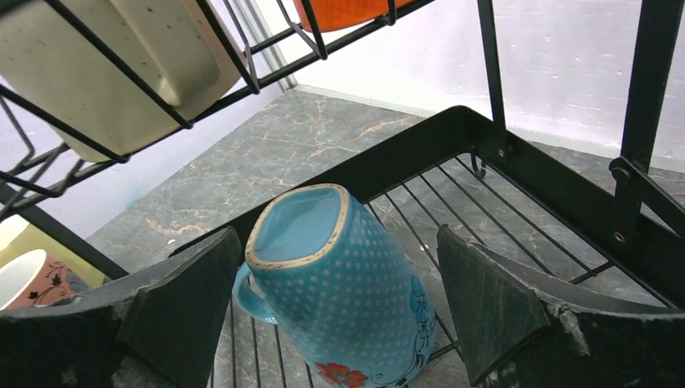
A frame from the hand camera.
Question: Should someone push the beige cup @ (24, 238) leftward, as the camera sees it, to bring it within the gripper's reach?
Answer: no

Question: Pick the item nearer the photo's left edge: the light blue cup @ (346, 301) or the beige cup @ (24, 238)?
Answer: the beige cup

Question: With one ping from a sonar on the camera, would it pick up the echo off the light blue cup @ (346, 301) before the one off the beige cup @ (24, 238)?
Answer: yes

